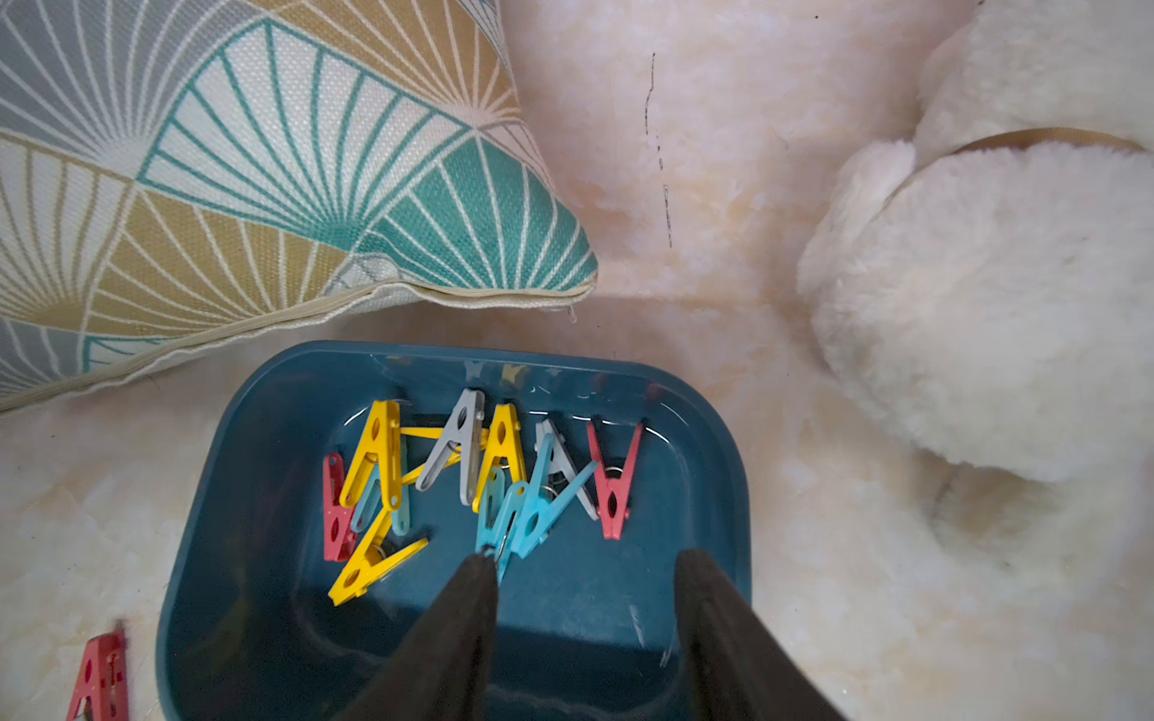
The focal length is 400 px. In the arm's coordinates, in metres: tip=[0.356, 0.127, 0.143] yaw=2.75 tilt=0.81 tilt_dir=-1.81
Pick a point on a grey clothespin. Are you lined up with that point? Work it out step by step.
Grey clothespin: pixel (559, 464)
Going straight down, the gripper lands at: (620, 540)
Gap right in the picture ≈ -0.031 m
Gap up in the picture ≈ 0.037 m
Picture right, in the arm's axes = (cos(yaw), sin(yaw)) = (cos(2.75), sin(2.75)) = (-0.924, 0.382)
Picture up, in the arm's axes = (-sin(yaw), cos(yaw)) = (-0.382, -0.924)
Move = gap right × picture right + gap up × picture up = -0.031 × (-0.924, 0.382) + 0.037 × (-0.382, -0.924) = (0.015, -0.046) m
Goal = tip + move = (0.356, 0.127) + (0.015, -0.046) = (0.371, 0.081) m
Length of the move = √(0.015² + (-0.046)²) = 0.048 m
Lined up (within 0.02 m)? 0.048 ≥ 0.02, so no
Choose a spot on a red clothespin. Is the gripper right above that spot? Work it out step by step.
Red clothespin: pixel (610, 486)
Going straight down, the gripper lands at: (620, 540)
Gap right in the picture ≈ -0.004 m
Gap up in the picture ≈ 0.025 m
Picture right, in the arm's axes = (cos(yaw), sin(yaw)) = (cos(2.75), sin(2.75)) = (-0.924, 0.382)
Picture up, in the arm's axes = (-sin(yaw), cos(yaw)) = (-0.382, -0.924)
Move = gap right × picture right + gap up × picture up = -0.004 × (-0.924, 0.382) + 0.025 × (-0.382, -0.924) = (-0.006, -0.025) m
Goal = tip + move = (0.356, 0.127) + (-0.006, -0.025) = (0.350, 0.102) m
Length of the move = √((-0.006)² + (-0.025)²) = 0.026 m
Lined up (within 0.02 m)? 0.026 ≥ 0.02, so no
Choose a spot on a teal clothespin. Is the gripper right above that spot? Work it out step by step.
Teal clothespin: pixel (538, 514)
Going straight down, the gripper lands at: (620, 540)
Gap right in the picture ≈ -0.041 m
Gap up in the picture ≈ 0.012 m
Picture right, in the arm's axes = (cos(yaw), sin(yaw)) = (cos(2.75), sin(2.75)) = (-0.924, 0.382)
Picture up, in the arm's axes = (-sin(yaw), cos(yaw)) = (-0.382, -0.924)
Move = gap right × picture right + gap up × picture up = -0.041 × (-0.924, 0.382) + 0.012 × (-0.382, -0.924) = (0.033, -0.027) m
Goal = tip + move = (0.356, 0.127) + (0.033, -0.027) = (0.389, 0.100) m
Length of the move = √(0.033² + (-0.027)²) = 0.043 m
Lined up (within 0.02 m)? 0.043 ≥ 0.02, so no
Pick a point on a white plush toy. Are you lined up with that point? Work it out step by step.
White plush toy: pixel (975, 271)
Going straight down, the gripper lands at: (620, 540)
Gap right in the picture ≈ 0.123 m
Gap up in the picture ≈ 0.084 m
Picture right, in the arm's axes = (cos(yaw), sin(yaw)) = (cos(2.75), sin(2.75)) = (-0.924, 0.382)
Picture up, in the arm's axes = (-sin(yaw), cos(yaw)) = (-0.382, -0.924)
Move = gap right × picture right + gap up × picture up = 0.123 × (-0.924, 0.382) + 0.084 × (-0.382, -0.924) = (-0.146, -0.031) m
Goal = tip + move = (0.356, 0.127) + (-0.146, -0.031) = (0.210, 0.096) m
Length of the move = √((-0.146)² + (-0.031)²) = 0.149 m
Lined up (within 0.02 m)? 0.149 ≥ 0.02, so no
